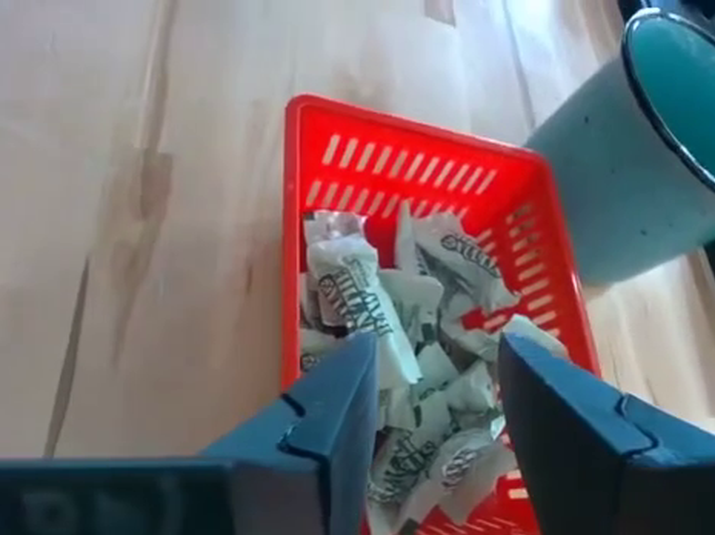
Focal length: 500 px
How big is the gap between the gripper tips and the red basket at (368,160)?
About 0.110m

